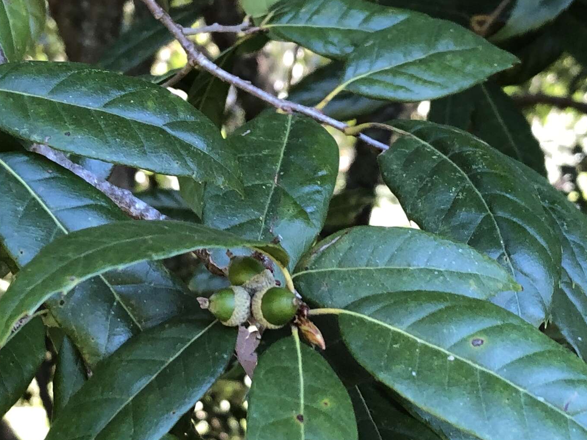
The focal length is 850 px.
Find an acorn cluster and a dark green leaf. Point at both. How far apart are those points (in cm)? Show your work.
Acorn cluster: at (252, 296), depth ≈ 27.9 cm
Dark green leaf: at (503, 385), depth ≈ 24.1 cm
Offset in the image plane ≈ 7.7 cm
Depth offset = 27.9 − 24.1 = 3.8 cm
Straight-line distance = √(offset in the image plane² + depth offset²) = √(7.7² + 3.8²) = 8.6 cm
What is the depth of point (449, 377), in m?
0.243
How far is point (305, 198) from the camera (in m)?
0.305
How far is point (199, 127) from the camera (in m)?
0.291
